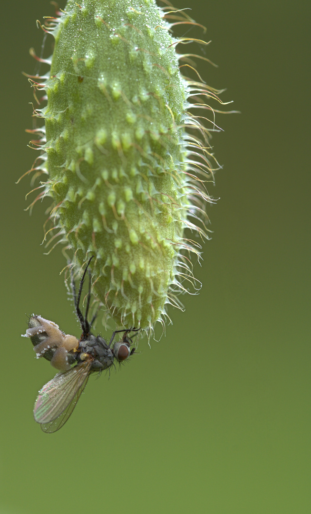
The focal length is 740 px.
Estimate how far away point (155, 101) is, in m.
0.036
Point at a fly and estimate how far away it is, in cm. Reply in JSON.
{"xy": [66, 356], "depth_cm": 4.2}
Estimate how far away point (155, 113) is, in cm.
3.6
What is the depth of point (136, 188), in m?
0.036
